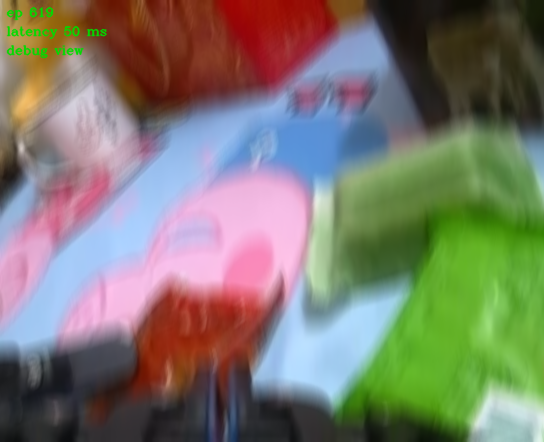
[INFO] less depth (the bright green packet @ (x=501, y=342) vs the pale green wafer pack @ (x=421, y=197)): The bright green packet
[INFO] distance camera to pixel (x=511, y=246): 5 inches
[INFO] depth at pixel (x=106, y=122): 17 inches
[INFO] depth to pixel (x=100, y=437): 3 inches
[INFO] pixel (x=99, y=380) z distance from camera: 6 inches
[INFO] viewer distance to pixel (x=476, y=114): 7 inches
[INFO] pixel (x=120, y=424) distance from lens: 3 inches
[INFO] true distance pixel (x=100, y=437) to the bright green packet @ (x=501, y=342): 3 inches
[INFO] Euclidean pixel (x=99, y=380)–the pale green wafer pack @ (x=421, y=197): 5 inches
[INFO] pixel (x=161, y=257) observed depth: 10 inches
